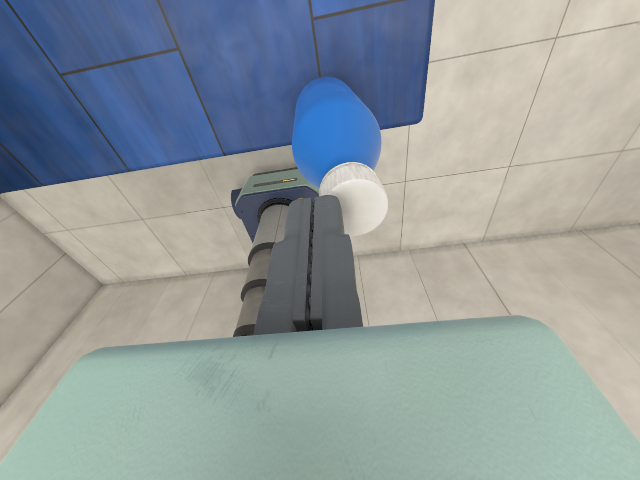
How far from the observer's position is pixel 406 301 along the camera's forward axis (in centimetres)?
117.9

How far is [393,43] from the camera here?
23.2 cm

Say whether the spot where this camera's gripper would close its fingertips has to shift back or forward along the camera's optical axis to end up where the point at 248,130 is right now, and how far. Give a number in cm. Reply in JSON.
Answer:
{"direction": "forward", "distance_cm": 15.2}

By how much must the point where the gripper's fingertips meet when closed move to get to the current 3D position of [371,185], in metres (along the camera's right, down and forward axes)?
(0.024, 0.006, -0.024)

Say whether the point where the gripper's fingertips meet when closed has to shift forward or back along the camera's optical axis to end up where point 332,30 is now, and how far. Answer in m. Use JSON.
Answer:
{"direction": "forward", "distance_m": 0.094}

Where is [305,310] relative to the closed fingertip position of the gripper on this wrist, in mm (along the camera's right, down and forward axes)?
(-2, 48, -66)

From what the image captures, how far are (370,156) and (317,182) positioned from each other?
0.114 ft

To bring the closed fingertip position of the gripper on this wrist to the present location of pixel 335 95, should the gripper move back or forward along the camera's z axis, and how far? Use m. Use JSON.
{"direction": "forward", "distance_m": 0.033}

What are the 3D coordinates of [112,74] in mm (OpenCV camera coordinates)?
(-210, -168, 248)

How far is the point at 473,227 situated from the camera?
4.324 ft

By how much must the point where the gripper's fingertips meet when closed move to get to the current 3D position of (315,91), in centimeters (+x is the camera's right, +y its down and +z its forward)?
(-0.2, -8.8, 6.2)

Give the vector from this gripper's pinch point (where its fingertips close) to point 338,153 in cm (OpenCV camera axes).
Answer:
(1.2, -1.8, 0.3)

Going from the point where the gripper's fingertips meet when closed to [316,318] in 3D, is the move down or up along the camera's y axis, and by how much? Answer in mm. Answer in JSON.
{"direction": "down", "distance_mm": 50}

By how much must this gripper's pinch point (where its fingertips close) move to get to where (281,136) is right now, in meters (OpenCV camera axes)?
(-0.044, -0.092, 0.156)

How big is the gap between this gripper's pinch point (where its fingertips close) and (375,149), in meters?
0.051

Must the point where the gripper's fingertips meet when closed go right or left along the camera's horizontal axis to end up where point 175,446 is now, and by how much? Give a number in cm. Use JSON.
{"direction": "left", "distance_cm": 1.8}

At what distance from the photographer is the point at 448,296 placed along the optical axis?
1.162m

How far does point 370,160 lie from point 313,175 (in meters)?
0.035

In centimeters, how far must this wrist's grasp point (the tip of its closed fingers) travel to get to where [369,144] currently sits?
4.4

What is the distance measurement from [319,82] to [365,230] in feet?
0.555
